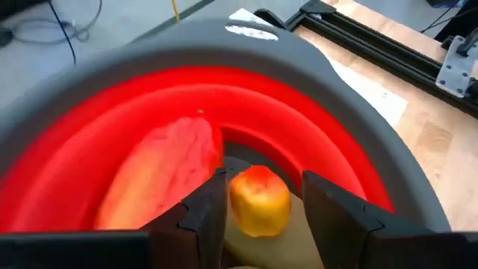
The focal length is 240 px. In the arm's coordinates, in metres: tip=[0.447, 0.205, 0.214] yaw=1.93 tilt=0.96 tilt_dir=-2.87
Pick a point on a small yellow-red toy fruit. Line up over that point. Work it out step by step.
Small yellow-red toy fruit: pixel (259, 201)
Spot straight below the gripper: (258, 188)
Gap right in the image ≈ 0.001 m
Gap up in the image ≈ -0.007 m
Image right, in the arm's axes = (cos(yaw), sin(yaw)) = (cos(1.93), sin(1.93)) = (-0.352, 0.936)
Image up, in the arm's axes = (-sin(yaw), cos(yaw)) = (-0.936, -0.352)
Move = gap right × image right + gap up × image up = 0.001 × (-0.352, 0.936) + (-0.007) × (-0.936, -0.352) = (0.006, 0.003) m
Target = tip + move = (0.447, 0.205) + (0.006, 0.003) = (0.453, 0.208) m
Distance to move = √(0.006² + 0.003²) = 0.007 m
Lined up before moving (within 0.02 m)? 0.007 < 0.02, so yes
